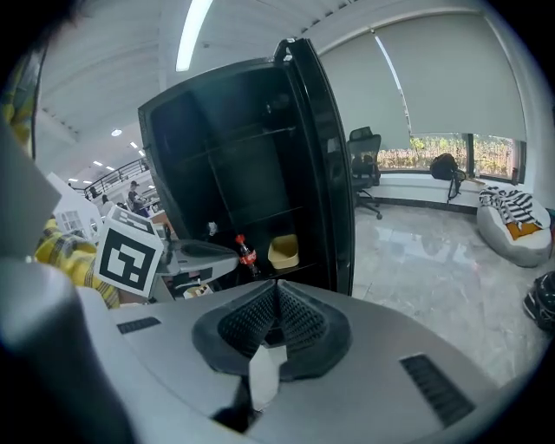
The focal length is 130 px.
[request] Teleop here, how wide is the yellow container at x=284, y=252 so I can set the jaws in centimetres? No need to be exact. Spell it out.
[reply] Eleven centimetres
[request] distance from camera to the fridge door at x=325, y=157 in centimetres? No need to be exact. Spell it out.
[reply] Twenty-two centimetres
[request] Please report the distance between the lens and the red-capped cola bottle at x=247, y=254. Answer in centimetres. No need to be exact. Spell it out.
[reply] Forty-one centimetres
